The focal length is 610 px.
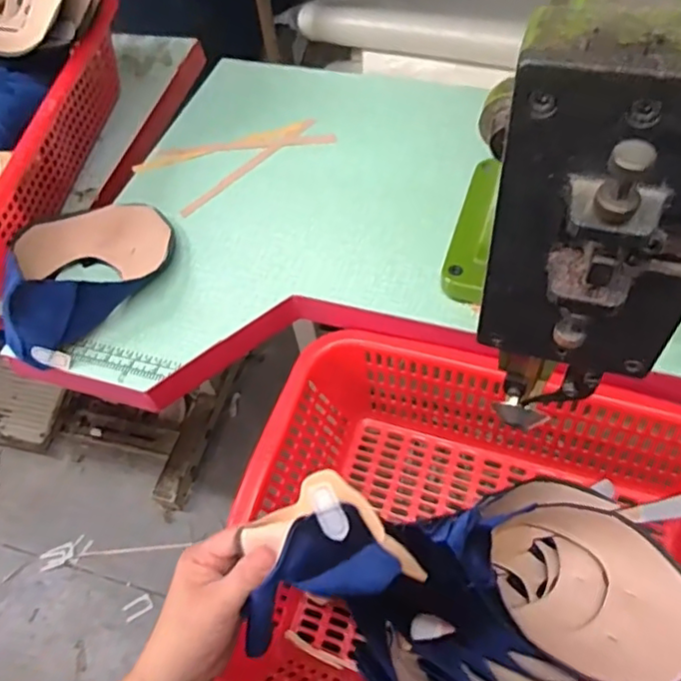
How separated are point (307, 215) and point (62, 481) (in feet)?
3.071

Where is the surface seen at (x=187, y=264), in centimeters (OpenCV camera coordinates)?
(-15.7, -7.8, 62.6)

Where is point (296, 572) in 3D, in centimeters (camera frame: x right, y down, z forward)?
(-2.9, 15.0, 39.7)

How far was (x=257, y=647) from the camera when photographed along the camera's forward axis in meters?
0.433

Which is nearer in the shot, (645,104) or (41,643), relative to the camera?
(645,104)

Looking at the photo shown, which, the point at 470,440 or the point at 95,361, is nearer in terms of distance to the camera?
the point at 95,361

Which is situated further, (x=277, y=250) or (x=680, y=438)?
(x=277, y=250)

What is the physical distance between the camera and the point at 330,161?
69.6 cm

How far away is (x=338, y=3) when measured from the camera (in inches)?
60.52

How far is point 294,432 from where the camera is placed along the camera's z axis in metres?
0.583

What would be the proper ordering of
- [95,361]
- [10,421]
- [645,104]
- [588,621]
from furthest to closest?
[10,421] → [95,361] → [588,621] → [645,104]

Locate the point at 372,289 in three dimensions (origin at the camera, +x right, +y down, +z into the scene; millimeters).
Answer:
(31, -50, 589)

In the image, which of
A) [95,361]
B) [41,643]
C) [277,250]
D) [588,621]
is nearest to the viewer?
[588,621]

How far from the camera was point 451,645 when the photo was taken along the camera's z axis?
0.495m

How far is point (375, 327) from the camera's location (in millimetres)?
590

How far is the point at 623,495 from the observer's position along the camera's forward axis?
0.601 m

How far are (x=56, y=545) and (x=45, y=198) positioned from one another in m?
0.844

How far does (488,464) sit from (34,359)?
45.5cm

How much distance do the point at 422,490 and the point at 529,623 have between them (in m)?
0.164

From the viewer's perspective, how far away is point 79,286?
1.775ft

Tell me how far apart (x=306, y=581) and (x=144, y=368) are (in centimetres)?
26.2

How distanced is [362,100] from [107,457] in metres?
0.931

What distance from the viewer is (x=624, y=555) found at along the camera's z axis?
0.526 metres
